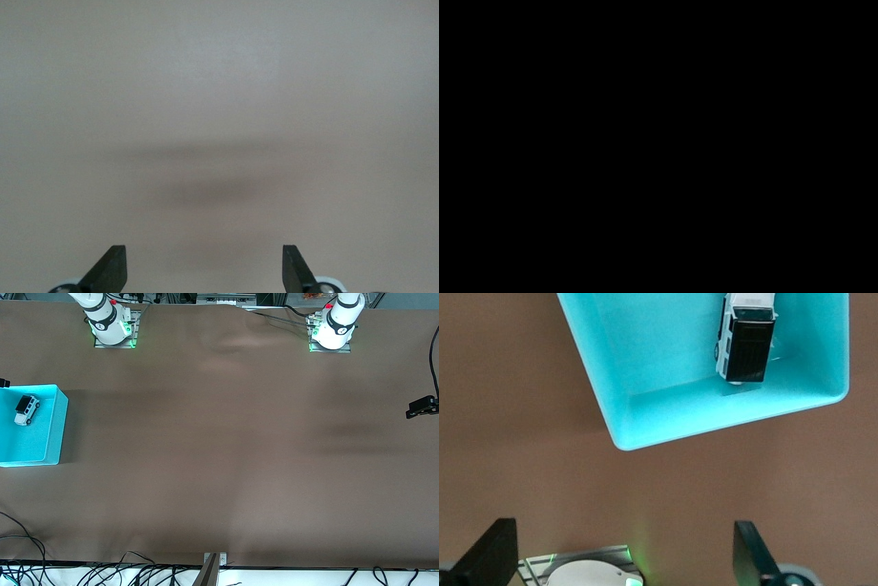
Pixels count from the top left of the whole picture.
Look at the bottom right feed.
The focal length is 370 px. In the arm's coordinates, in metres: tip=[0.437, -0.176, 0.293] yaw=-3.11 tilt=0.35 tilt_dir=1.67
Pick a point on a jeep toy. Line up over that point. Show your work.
Jeep toy: at (746, 335)
Going straight down, the gripper lands at: (634, 330)
Error right in the image ≈ 0.118 m
Error up in the image ≈ 0.008 m
Image right, in the arm's axes = (cos(yaw), sin(yaw)) = (cos(-3.11), sin(-3.11)) = (-1.000, -0.032)
Image up, in the arm's axes = (-sin(yaw), cos(yaw)) = (0.032, -1.000)
Move = error right · image right + error up · image up = 0.118 · (-1.000, -0.032) + 0.008 · (0.032, -1.000) = (-0.118, -0.012) m
Goal = tip + move = (0.437, -0.176) + (-0.118, -0.012) = (0.319, -0.188) m
Length of the move = √((-0.118)² + (-0.012)²) = 0.119 m
Lined up before moving (within 0.02 m)? 0.119 ≥ 0.02, so no
